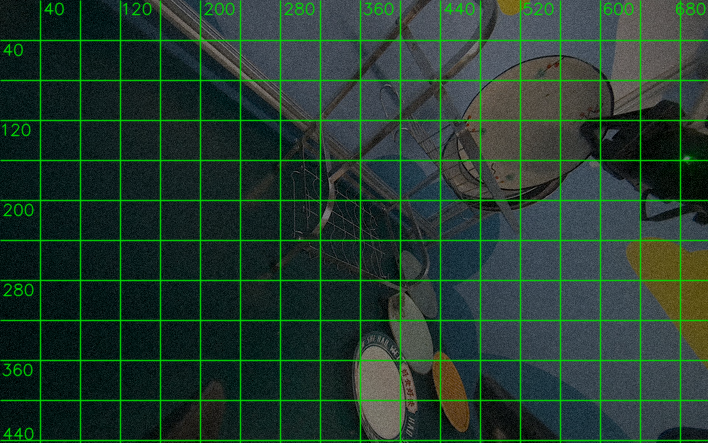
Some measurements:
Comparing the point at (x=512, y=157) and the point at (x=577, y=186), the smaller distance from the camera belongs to the point at (x=512, y=157).
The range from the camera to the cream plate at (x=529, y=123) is 0.388 m.
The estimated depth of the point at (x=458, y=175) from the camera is 0.431 m.
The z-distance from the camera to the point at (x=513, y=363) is 0.705 m.
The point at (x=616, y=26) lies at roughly 0.543 m from the camera.
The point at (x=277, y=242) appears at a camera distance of 0.428 m.
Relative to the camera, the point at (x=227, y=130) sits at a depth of 0.451 m.
